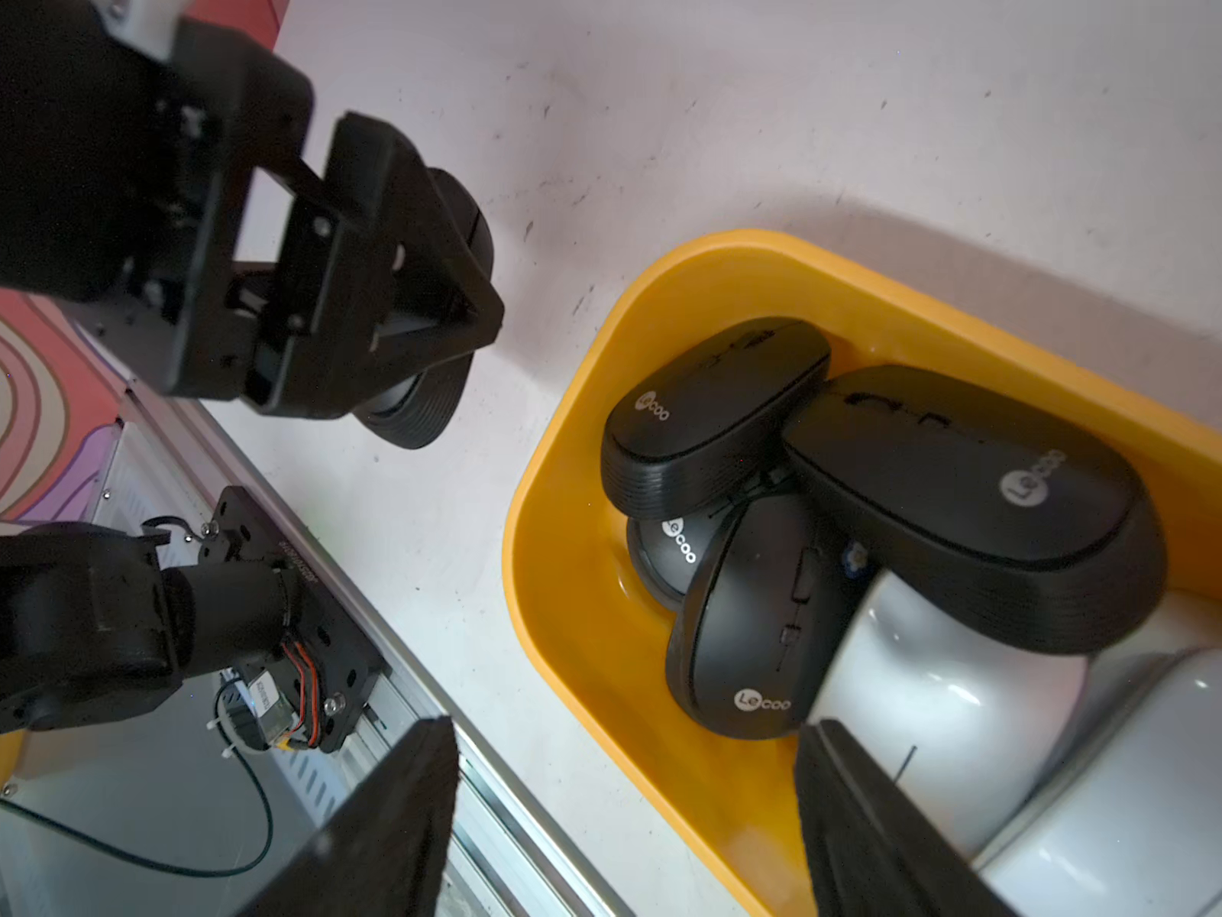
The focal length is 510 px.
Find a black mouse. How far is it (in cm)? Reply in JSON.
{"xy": [984, 498], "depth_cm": 13.2}
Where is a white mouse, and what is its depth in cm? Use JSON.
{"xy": [953, 704], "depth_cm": 14.7}
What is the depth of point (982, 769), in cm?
14.3
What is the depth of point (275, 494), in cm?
37.5
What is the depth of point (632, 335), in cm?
19.8
